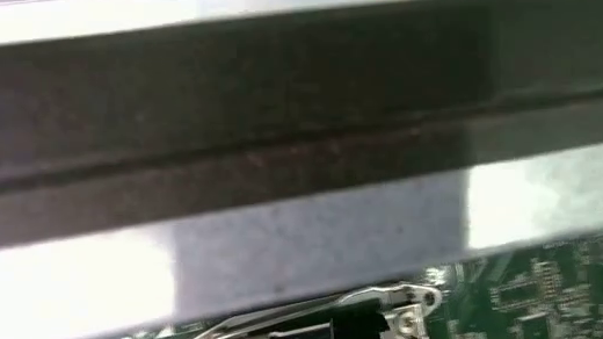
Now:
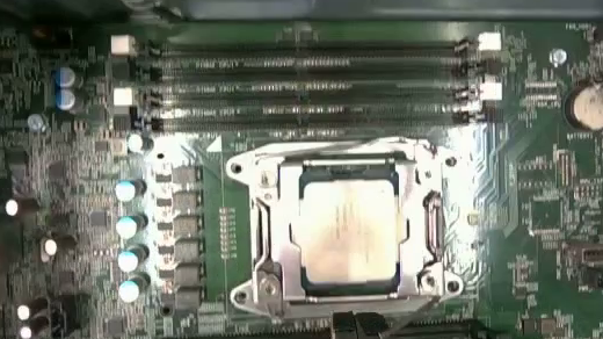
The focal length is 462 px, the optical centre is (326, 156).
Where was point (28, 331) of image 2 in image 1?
out of view
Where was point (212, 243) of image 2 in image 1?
out of view
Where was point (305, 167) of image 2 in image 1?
out of view
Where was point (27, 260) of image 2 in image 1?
out of view
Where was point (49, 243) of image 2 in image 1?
out of view
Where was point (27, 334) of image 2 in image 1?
out of view
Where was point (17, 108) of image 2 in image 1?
out of view
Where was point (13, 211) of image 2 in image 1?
out of view
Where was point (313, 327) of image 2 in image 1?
out of view
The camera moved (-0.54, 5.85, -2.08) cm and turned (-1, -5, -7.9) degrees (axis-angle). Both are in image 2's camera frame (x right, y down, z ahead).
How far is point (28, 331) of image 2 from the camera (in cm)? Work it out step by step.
Match in image 1: out of view, so can't triangulate
Estimated depth ≈ 17.9 cm
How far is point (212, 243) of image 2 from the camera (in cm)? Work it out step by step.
Match in image 1: out of view, so can't triangulate
Estimated depth ≈ 19.7 cm
